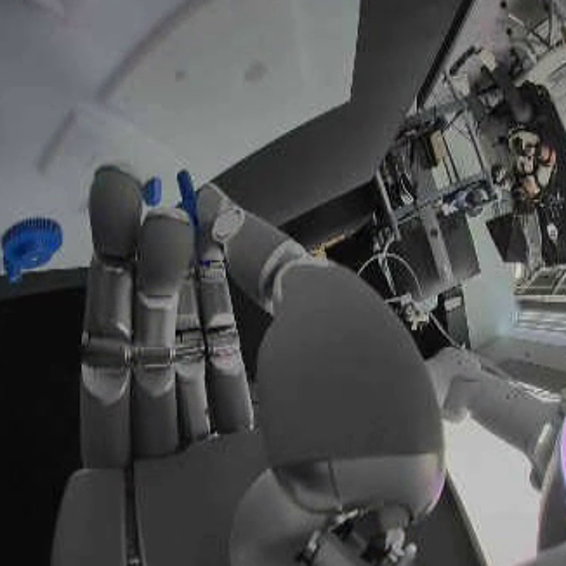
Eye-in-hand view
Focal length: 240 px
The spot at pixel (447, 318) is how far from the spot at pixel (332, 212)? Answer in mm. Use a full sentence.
The spot at pixel (332, 212) and the spot at pixel (447, 318) are 2834 mm apart.
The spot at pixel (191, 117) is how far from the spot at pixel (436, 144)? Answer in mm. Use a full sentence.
The spot at pixel (436, 144) and the spot at pixel (191, 117) are 1398 mm apart.
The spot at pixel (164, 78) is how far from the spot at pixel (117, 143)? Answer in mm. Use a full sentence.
The spot at pixel (117, 143) and the spot at pixel (164, 78) are 55 mm apart.
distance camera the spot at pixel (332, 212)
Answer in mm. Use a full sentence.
The spot at pixel (332, 212) lies at roughly 1371 mm from the camera.
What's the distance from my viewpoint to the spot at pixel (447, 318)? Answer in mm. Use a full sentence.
The spot at pixel (447, 318) is at a depth of 3043 mm.
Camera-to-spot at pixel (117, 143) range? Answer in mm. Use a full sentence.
The camera sees the spot at pixel (117, 143) at a depth of 126 mm.
